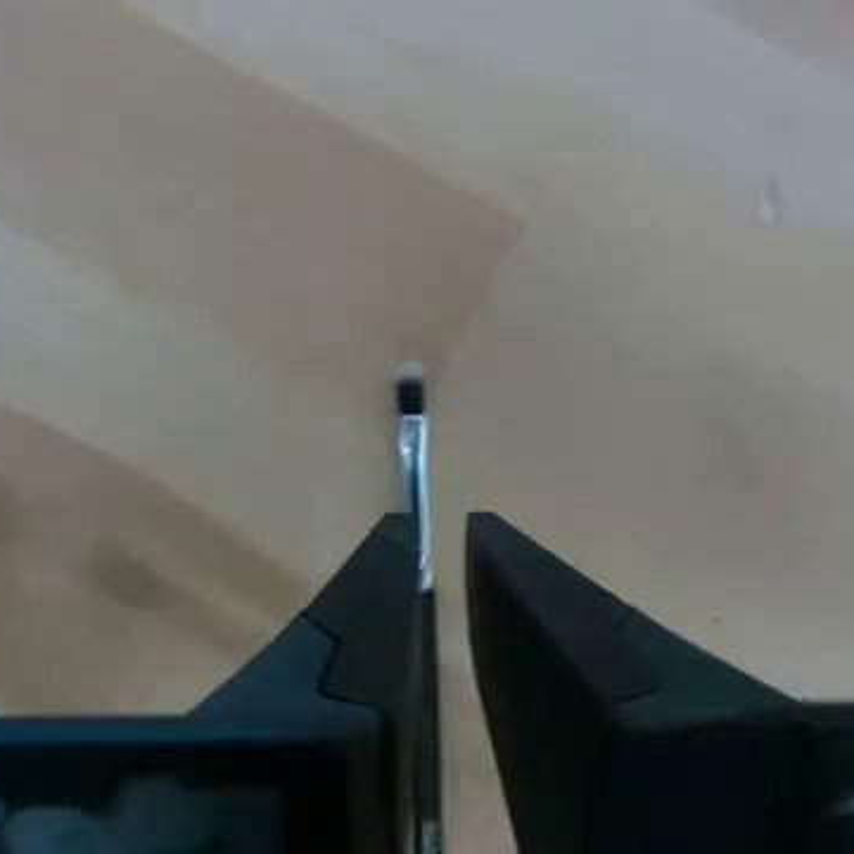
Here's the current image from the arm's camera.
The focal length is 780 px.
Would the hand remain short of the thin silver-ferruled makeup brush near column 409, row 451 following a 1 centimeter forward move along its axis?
Yes

